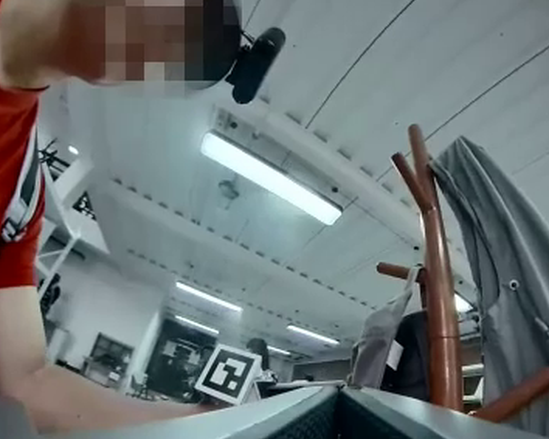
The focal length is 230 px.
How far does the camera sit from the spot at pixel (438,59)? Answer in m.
1.01 metres

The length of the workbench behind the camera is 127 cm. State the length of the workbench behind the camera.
The workbench behind the camera is 127 cm long.

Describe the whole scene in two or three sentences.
A person in a red top leans in from the left with an arm stretched along the bottom of the view, near a white block with a black square pattern. On the right, a brown coat rack holds grey and dark garments. Long bright lights hang from the pale ceiling of a large indoor room.

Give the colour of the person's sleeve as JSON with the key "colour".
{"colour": "red"}

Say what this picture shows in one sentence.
The picture shows a low, upward view of a large indoor room with a person on the left, a coat rack with clothes on the right and bright strip lights overhead.

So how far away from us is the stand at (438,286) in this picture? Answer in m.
0.18 metres

